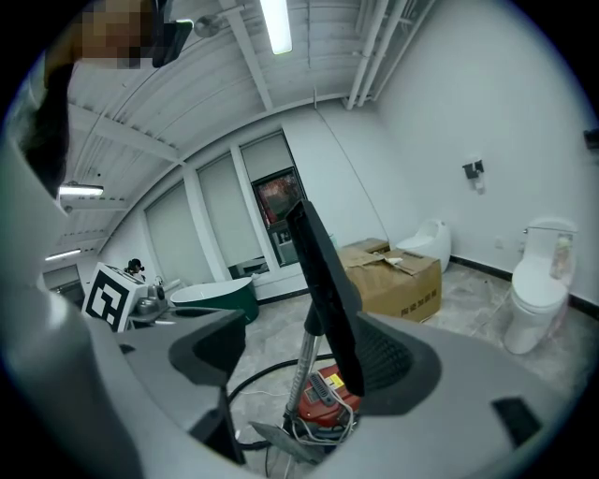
What's the z-distance of the spot at pixel 330,139 from the camera?

175 cm.

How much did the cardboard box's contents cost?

I can't tell from the photo

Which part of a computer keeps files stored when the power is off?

The storage drive, such as an SSD

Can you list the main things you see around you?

I see toilets, a cardboard box, a green and white bathtub, a red machine with a hose, windows and ceiling lights.

In terms of distance to the camera, which is greater: the spot at pixel 220,291 or the spot at pixel 427,232?

The spot at pixel 220,291.

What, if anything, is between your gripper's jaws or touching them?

A long black object, seemingly a vacuum head

Compared with the spot at 322,280, is the dark green tub at 220,300 farther from the camera?

Yes.

From the camera, how far is the spot at pixel 265,117?

171 cm.

